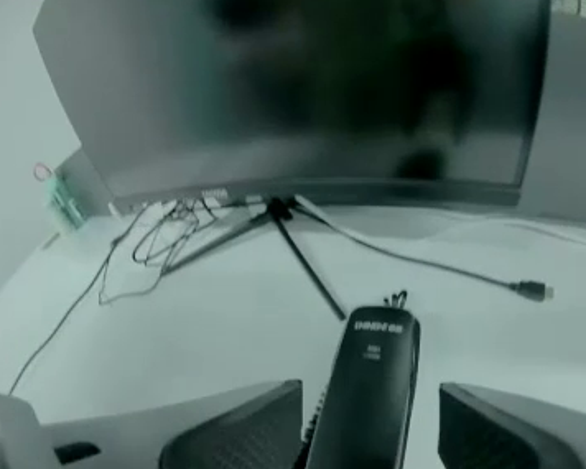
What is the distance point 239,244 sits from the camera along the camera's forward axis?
0.40 metres

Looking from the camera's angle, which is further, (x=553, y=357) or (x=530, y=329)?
(x=530, y=329)

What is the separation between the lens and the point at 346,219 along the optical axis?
1.184 ft

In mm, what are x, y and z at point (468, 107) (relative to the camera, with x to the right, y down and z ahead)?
(119, -97, 142)

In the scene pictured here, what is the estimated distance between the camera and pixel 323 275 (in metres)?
0.30

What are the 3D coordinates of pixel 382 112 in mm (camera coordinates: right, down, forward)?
(64, -96, 177)

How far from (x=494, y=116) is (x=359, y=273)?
0.689 ft

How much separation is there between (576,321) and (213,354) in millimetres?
399

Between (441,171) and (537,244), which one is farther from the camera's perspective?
(537,244)

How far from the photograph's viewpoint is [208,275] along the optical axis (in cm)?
37.4

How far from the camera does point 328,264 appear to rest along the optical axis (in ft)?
1.01

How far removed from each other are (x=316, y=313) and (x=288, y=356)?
54 millimetres

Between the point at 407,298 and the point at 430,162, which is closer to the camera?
the point at 430,162

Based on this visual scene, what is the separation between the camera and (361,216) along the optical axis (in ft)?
1.17

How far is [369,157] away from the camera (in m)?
0.20

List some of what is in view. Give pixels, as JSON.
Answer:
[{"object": "black telephone handset", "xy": [361, 445]}]

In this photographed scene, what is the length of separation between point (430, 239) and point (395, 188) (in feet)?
0.42

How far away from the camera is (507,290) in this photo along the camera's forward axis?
7.65 inches
